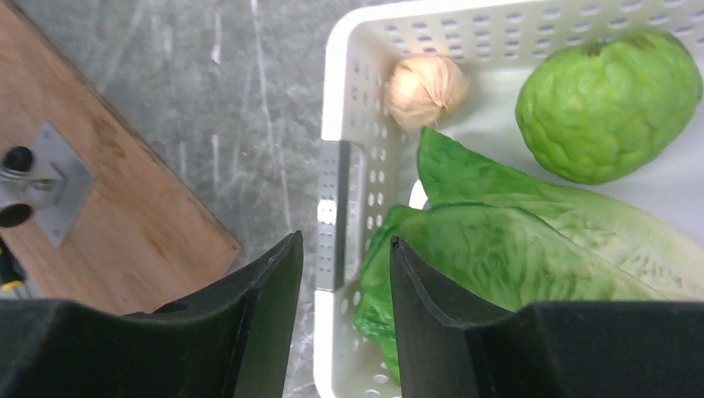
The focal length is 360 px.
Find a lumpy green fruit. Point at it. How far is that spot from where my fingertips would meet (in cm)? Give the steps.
Where the fingertips would meet: at (344, 242), depth ≈ 14.9 cm
Lumpy green fruit: at (609, 97), depth ≈ 15.2 cm
Ahead = object depth − fingertip depth = 15.2 − 14.9 = 0.3 cm
Right of the fingertips ≈ 11.3 cm
Down from the fingertips ≈ -6.1 cm
Distance = √(ahead² + right² + down²) = √(0.3² + 11.3² + (-6.1)²) = 12.8 cm
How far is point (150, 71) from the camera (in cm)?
34.5
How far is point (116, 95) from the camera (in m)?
0.363
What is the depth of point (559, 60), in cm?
16.6
